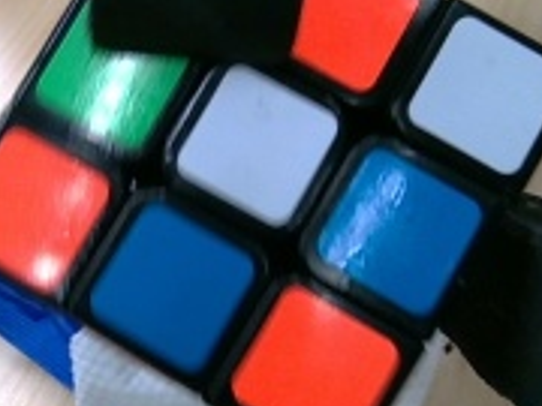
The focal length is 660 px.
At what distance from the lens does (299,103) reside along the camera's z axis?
0.295 ft

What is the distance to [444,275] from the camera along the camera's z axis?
90mm

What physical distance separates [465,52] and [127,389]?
0.134m

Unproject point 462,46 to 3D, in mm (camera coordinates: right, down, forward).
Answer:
(22, -18, 83)

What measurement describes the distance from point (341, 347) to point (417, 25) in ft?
0.136

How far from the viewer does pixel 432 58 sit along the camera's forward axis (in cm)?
8.2

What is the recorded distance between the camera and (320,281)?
90 mm

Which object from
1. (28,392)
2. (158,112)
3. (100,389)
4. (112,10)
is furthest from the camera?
(28,392)

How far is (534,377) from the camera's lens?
0.089 metres

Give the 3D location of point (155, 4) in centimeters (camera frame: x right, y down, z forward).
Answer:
(-1.2, -2.1, 6.9)

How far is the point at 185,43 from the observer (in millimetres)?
74

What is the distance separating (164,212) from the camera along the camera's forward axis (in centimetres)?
8.8

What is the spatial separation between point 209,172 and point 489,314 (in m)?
0.041

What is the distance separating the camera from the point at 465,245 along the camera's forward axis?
8.6 cm

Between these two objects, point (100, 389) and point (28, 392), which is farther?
point (28, 392)

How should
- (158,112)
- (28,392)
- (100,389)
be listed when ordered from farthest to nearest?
(28,392) > (100,389) > (158,112)

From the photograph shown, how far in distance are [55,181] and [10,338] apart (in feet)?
0.519

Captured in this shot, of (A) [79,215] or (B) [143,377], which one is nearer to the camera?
(A) [79,215]

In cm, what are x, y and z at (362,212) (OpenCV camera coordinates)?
(1.1, 0.1, 9.1)

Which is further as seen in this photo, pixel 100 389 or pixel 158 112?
pixel 100 389

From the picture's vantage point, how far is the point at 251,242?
0.291 feet

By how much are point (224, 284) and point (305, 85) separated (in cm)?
2.9
